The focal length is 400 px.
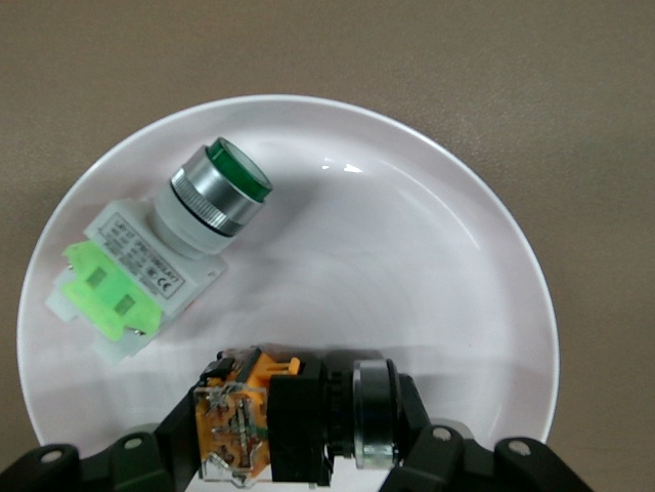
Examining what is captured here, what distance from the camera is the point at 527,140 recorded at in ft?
0.45

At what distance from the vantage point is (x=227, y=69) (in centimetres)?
13.9

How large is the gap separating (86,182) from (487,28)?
14.2cm

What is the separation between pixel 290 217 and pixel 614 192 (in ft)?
0.38

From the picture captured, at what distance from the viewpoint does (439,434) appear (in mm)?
110

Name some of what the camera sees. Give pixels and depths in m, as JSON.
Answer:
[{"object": "green switch", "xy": [165, 252], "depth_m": 0.122}, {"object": "orange switch", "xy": [277, 416], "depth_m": 0.123}, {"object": "pink plate", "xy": [409, 278], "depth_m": 0.144}]

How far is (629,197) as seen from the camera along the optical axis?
0.454 feet

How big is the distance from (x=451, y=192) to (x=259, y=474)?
0.368ft

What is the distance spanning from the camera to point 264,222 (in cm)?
14.4

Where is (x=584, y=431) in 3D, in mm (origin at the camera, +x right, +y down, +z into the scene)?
(100, 72, 154)

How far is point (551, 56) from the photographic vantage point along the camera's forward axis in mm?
132

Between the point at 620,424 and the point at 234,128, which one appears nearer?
the point at 234,128

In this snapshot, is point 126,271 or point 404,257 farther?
point 404,257

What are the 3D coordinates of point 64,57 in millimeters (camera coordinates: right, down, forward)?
(-95, -68, 141)

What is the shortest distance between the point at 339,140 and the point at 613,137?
0.10 meters

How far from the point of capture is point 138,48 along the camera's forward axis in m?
0.14

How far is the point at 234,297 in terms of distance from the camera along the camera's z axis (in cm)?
15.0
